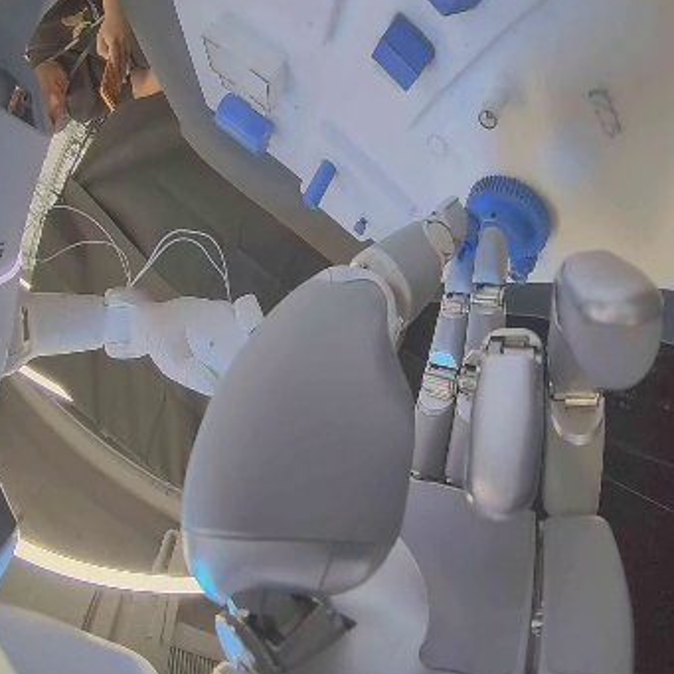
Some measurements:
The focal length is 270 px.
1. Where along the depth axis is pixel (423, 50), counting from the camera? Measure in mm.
89 mm
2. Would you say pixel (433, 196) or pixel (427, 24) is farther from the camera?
pixel (433, 196)
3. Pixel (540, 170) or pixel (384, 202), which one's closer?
pixel (540, 170)
